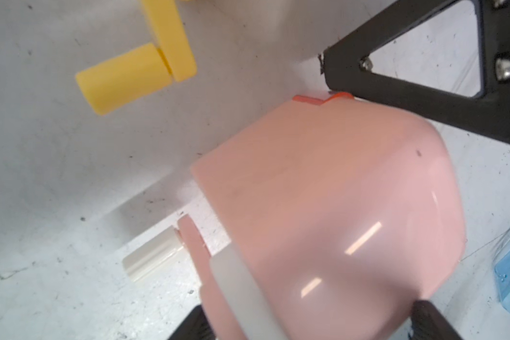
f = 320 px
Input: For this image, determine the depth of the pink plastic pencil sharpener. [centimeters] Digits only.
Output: 7.4
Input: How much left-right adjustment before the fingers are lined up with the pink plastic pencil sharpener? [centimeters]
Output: right: 0.8
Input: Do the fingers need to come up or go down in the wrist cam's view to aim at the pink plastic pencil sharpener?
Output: up
